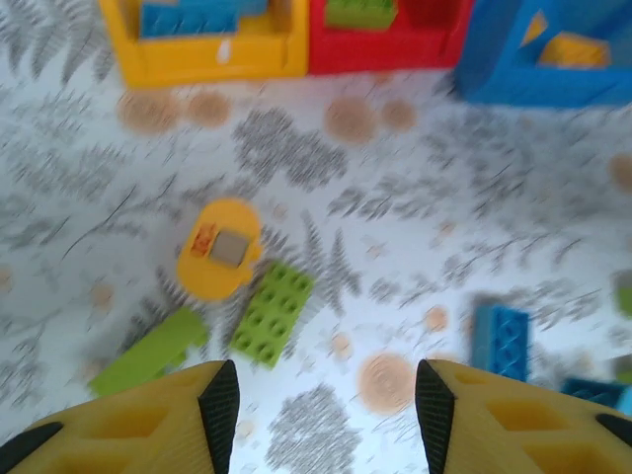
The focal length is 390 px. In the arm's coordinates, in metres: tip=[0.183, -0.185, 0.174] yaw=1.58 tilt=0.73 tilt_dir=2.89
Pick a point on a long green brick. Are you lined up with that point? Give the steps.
Long green brick: at (161, 350)
Where the gripper would land if lowered straight down: (269, 353)
Error right in the image ≈ -0.060 m
Error up in the image ≈ 0.003 m
Image right, in the arm's axes = (cos(yaw), sin(yaw)) = (cos(1.58), sin(1.58)) = (-0.009, 1.000)
Image up, in the arm's axes = (-sin(yaw), cos(yaw)) = (-1.000, -0.009)
Move = error right × image right + error up × image up = -0.060 × (-0.009, 1.000) + 0.003 × (-1.000, -0.009) = (-0.002, -0.060) m
Target = tip + move = (0.183, -0.185) + (-0.002, -0.060) = (0.181, -0.245) m
Length of the move = √((-0.002)² + (-0.060)²) = 0.060 m
Lined up (within 0.02 m)? 0.060 ≥ 0.02, so no
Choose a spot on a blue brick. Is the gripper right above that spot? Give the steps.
Blue brick: at (501, 328)
Where the gripper would land if lowered straight down: (269, 353)
Error right in the image ≈ 0.157 m
Error up in the image ≈ 0.013 m
Image right, in the arm's axes = (cos(yaw), sin(yaw)) = (cos(1.58), sin(1.58)) = (-0.009, 1.000)
Image up, in the arm's axes = (-sin(yaw), cos(yaw)) = (-1.000, -0.009)
Move = error right × image right + error up × image up = 0.157 × (-0.009, 1.000) + 0.013 × (-1.000, -0.009) = (-0.014, 0.157) m
Target = tip + move = (0.183, -0.185) + (-0.014, 0.157) = (0.169, -0.028) m
Length of the move = √((-0.014)² + 0.157²) = 0.158 m
Lined up (within 0.02 m)? 0.158 ≥ 0.02, so no
